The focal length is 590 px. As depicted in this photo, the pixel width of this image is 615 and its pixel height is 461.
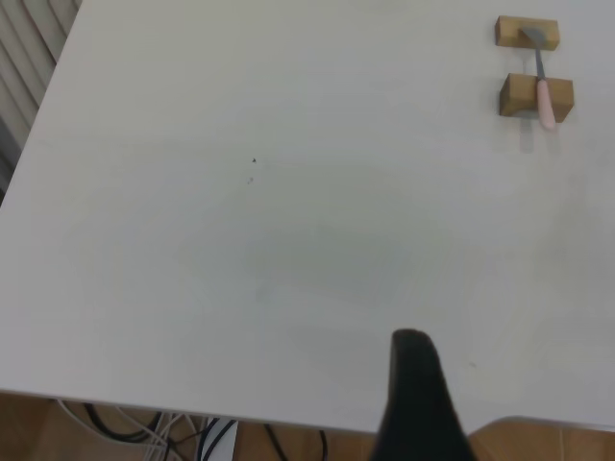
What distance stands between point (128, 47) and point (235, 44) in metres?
0.110

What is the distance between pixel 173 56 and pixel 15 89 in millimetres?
190

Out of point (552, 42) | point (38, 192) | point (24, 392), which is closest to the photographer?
point (24, 392)

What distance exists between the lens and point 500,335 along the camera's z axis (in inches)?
18.85

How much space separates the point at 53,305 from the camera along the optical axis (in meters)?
0.486

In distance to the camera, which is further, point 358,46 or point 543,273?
point 358,46

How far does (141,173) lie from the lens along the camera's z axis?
54.4 centimetres

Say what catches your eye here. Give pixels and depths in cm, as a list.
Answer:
- spoon (546, 102): 54.4 cm

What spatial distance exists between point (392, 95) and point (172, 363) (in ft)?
1.085

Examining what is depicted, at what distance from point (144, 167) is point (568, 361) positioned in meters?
0.401

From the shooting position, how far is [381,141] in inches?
22.19

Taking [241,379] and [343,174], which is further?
[343,174]

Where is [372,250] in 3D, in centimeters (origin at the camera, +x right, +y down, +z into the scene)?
(5.1, 1.1, 51.2)

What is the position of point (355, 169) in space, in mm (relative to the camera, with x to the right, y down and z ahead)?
(38, -64, 549)

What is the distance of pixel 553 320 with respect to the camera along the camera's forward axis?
48.5cm

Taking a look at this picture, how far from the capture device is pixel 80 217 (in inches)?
20.58

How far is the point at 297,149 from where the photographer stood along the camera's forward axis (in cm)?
55.8

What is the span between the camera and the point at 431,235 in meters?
0.519
